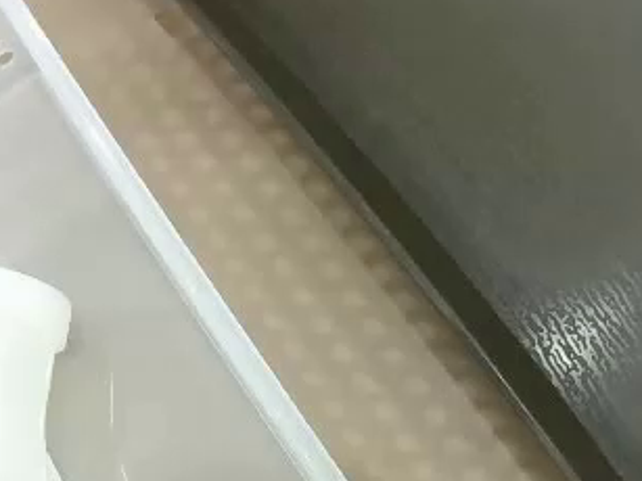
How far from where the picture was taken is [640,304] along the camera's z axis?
0.243 m

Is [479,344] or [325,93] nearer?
[479,344]

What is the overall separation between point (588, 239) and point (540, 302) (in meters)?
0.028

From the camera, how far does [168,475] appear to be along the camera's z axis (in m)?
0.242

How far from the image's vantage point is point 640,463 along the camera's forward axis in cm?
22.9

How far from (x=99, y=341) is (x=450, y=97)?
0.152m

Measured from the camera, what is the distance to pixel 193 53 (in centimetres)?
28.2

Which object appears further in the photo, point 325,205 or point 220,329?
point 325,205

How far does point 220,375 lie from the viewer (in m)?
0.250

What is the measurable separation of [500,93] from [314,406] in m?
0.129

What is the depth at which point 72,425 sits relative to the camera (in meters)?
0.249

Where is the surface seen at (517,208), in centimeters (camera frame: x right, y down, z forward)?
(6.7, -1.2, 25.5)

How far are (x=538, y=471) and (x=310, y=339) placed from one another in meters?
0.088

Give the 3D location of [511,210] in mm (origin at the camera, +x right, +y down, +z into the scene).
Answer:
(65, -11, 255)

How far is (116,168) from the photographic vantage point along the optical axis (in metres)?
0.191

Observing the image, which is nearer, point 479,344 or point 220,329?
point 220,329

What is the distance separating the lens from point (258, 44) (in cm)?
27.9
